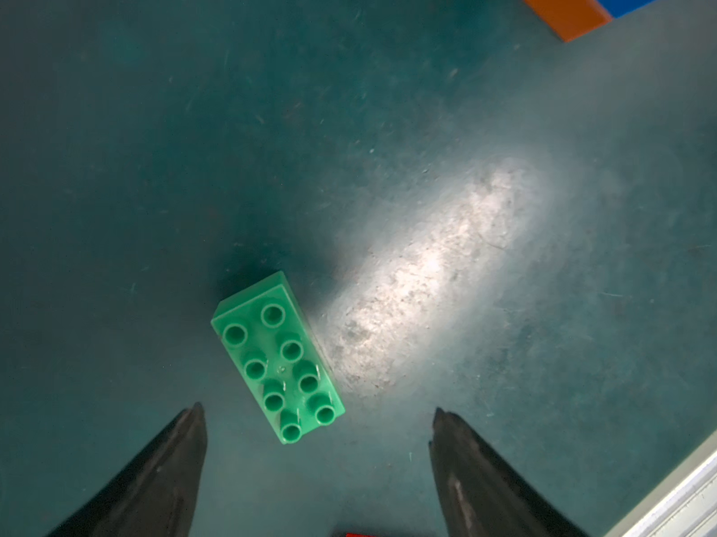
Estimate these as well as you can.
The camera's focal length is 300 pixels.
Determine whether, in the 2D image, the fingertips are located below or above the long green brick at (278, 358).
Below
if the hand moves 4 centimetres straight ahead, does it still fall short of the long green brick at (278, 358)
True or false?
False
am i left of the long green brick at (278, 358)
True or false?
False
